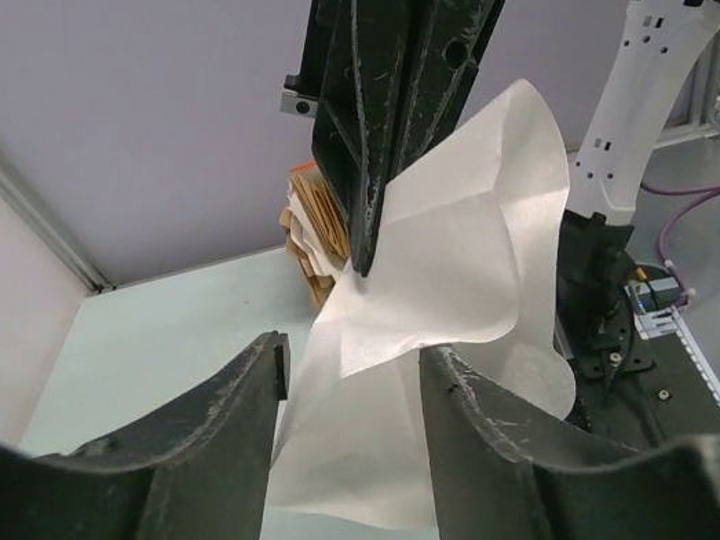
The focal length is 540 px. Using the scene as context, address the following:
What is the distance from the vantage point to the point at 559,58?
745 mm

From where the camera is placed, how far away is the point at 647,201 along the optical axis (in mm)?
708

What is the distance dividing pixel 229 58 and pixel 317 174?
0.195 meters

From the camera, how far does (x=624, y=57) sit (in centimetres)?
46.0

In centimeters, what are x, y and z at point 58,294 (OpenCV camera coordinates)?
(-51.0, 4.1, 89.9)

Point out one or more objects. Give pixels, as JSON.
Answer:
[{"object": "filter", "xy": [461, 236]}]

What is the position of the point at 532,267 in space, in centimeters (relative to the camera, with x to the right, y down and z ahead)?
(4.1, 0.0, 13.0)

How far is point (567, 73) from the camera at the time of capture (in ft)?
2.492

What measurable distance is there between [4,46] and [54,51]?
0.063 metres

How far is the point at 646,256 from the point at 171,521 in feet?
2.264

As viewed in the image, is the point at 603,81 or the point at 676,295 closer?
the point at 676,295

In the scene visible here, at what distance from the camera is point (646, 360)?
1.783 ft

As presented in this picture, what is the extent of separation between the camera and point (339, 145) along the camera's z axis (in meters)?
0.215

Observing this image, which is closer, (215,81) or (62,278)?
(215,81)

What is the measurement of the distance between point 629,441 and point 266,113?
62.1cm

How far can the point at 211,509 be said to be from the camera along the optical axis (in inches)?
3.15

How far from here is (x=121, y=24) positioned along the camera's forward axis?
69.6 centimetres

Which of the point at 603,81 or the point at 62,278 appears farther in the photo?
the point at 62,278
